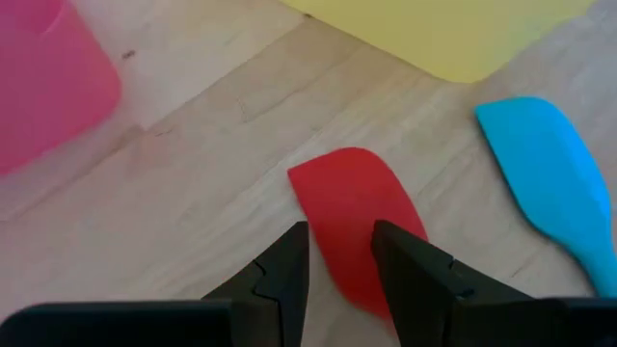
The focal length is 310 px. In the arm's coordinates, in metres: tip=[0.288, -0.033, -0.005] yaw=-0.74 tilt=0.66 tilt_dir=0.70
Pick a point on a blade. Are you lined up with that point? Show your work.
Blade: pixel (356, 217)
Where the gripper would land, going straight down: (338, 232)
Offset right in the picture ≈ 0.006 m
Offset up in the picture ≈ 0.005 m
Picture right, in the arm's axes = (cos(yaw), sin(yaw)) = (cos(-0.74), sin(-0.74)) = (0.738, -0.674)
Picture up, in the arm's axes = (-sin(yaw), cos(yaw)) = (0.674, 0.738)
Move = offset right * picture right + offset up * picture up = 0.006 * (0.738, -0.674) + 0.005 * (0.674, 0.738) = (0.008, 0.000) m
Target = tip + move = (0.288, -0.033) + (0.008, 0.000) = (0.296, -0.033) m
Distance to move = sqrt(0.008^2 + 0.000^2) = 0.008 m
Lined up (within 0.02 m)? 0.008 < 0.02, so yes
